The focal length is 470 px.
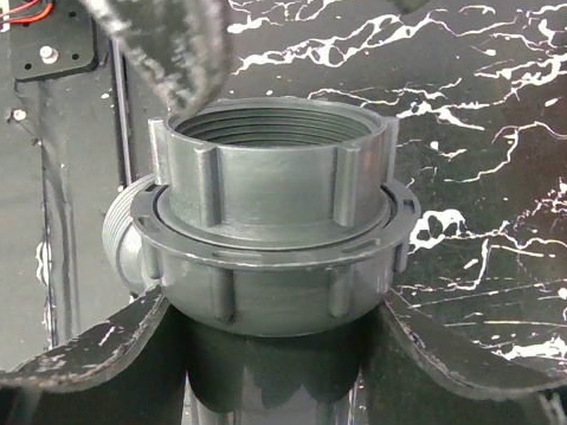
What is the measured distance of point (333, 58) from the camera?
0.367 metres

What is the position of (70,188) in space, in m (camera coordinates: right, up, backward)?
(-0.164, 0.018, -0.357)

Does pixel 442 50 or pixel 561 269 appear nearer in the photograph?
pixel 561 269

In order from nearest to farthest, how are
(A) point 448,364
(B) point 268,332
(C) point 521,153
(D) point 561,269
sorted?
1. (A) point 448,364
2. (B) point 268,332
3. (D) point 561,269
4. (C) point 521,153

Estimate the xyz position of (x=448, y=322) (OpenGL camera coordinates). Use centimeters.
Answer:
(11.3, -7.6, -31.7)

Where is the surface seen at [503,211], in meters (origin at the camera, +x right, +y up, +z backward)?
(0.158, 0.001, -0.331)

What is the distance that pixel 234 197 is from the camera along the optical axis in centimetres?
9.0

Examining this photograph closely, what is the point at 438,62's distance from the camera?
36.0 cm

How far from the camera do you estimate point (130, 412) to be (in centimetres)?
8.2

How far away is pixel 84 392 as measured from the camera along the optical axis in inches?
2.47

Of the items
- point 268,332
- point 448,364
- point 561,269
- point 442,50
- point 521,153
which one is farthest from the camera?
point 442,50

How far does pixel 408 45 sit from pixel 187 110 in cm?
33.7

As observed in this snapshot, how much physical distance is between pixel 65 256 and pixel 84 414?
1.026 feet

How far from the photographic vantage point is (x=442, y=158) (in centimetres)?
34.3

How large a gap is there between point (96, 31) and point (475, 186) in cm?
32.8

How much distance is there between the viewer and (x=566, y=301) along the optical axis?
1.030 ft

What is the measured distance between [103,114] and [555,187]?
0.348 m

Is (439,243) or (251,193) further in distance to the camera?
(439,243)

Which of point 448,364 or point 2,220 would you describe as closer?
point 448,364

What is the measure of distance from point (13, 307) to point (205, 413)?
27.8 centimetres

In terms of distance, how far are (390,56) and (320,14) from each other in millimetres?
67

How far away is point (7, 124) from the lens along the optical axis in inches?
14.59

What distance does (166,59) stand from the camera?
6.5 cm
